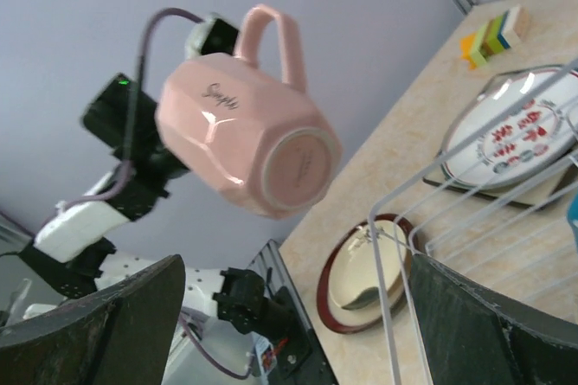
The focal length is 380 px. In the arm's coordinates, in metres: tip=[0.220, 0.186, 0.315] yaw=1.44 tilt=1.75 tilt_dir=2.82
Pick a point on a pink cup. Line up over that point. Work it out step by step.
Pink cup: at (244, 129)
Where the gripper would land: below the image
Gap right in the image ≈ 0.002 m
Gap up in the image ≈ 0.065 m
Image right, in the arm's axes = (cos(yaw), sin(yaw)) = (cos(1.44), sin(1.44)) = (0.130, 0.991)
Image up, in the arm's axes = (-sin(yaw), cos(yaw)) = (-0.991, 0.130)
Move = gap right × image right + gap up × image up = 0.002 × (0.130, 0.991) + 0.065 × (-0.991, 0.130) = (-0.064, 0.010) m
Goal = tip + move = (0.220, 0.186) + (-0.064, 0.010) = (0.156, 0.196) m
Distance to move = √((-0.064)² + 0.010²) = 0.065 m
Already lined up (within 0.02 m)? 0.065 ≥ 0.02, so no
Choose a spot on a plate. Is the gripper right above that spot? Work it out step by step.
Plate: at (524, 143)
Where the gripper would land: below the image
Gap right in the image ≈ 0.129 m
Gap up in the image ≈ 0.325 m
Image right, in the arm's axes = (cos(yaw), sin(yaw)) = (cos(1.44), sin(1.44)) = (0.130, 0.991)
Image up, in the arm's axes = (-sin(yaw), cos(yaw)) = (-0.991, 0.130)
Move = gap right × image right + gap up × image up = 0.129 × (0.130, 0.991) + 0.325 × (-0.991, 0.130) = (-0.305, 0.170) m
Goal = tip + move = (0.220, 0.186) + (-0.305, 0.170) = (-0.085, 0.356) m
Distance to move = √((-0.305)² + 0.170²) = 0.349 m
Lined up (within 0.02 m)? 0.349 ≥ 0.02, so no
